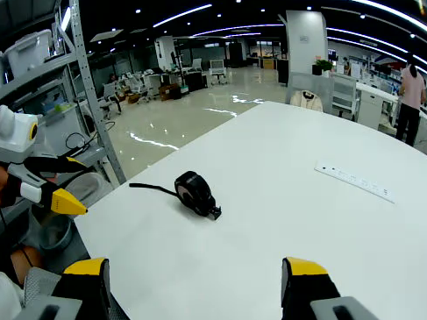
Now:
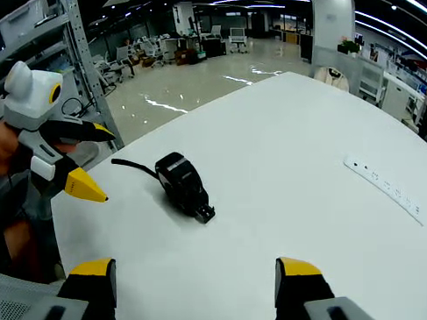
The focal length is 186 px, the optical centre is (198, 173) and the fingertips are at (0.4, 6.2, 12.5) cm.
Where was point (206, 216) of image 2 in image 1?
[215, 214]
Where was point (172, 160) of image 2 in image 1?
[188, 176]
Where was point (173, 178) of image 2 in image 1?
[191, 188]
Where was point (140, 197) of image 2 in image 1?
[162, 211]
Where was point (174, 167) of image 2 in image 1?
[190, 180]
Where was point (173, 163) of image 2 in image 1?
[189, 178]
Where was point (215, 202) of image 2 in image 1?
[220, 206]
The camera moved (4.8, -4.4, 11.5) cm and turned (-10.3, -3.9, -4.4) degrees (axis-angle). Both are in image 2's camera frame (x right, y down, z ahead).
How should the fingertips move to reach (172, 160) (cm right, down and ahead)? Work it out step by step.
Match in image 1: (188, 176)
Lens distortion: small
Corrected for the turn = (188, 176) rotated by (10.3, 3.9, 4.4) degrees = (202, 142)
Parallax in x = 202 - 172 = 30 px
Pixels from centre = 202 - 198 = 4 px
Depth = (focal length × move right - pixels from centre × move ahead) / parallax = (186 × 4.8 - 4 × 11.5) / 30 = (892.8 - 46) / 30 = 846.8 / 30 = 28.2 cm
Right of the camera = (x - centre x) × depth / focal length = (172 - 198) × 28.2 / 186 = -3.9 cm
Down from the camera = (y - centre y) × depth / focal length = (160 - 173) × 28.2 / 186 = -2.0 cm
Offset = (right, down, depth) - fingertips = (-3.9, -2.0, 28.2) - (0.4, 6.2, 12.5) = (-4.3, -8.2, 15.7) cm
Would the fingertips close on that exact spot? no
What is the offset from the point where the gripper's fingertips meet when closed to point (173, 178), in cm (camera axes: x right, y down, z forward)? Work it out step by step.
Match in image 1: (191, 188)
Lens distortion: small
Corrected for the turn = (191, 188) rotated by (10.3, 3.9, 4.4) degrees = (204, 154)
Parallax in x = 204 - 173 = 31 px
Pixels from centre = 204 - 198 = 6 px
Depth = (focal length × move right - pixels from centre × move ahead) / parallax = (186 × 4.8 - 6 × 11.5) / 31 = (892.8 - 69) / 31 = 823.8 / 31 = 26.6 cm
Right of the camera ≈ -3.7 cm
Down from the camera ≈ 0.8 cm
Offset = (right, down, depth) - fingertips = (-3.7, 0.8, 26.6) - (0.4, 6.2, 12.5) = (-4.1, -5.4, 14.1) cm
Would the fingertips close on that exact spot? no
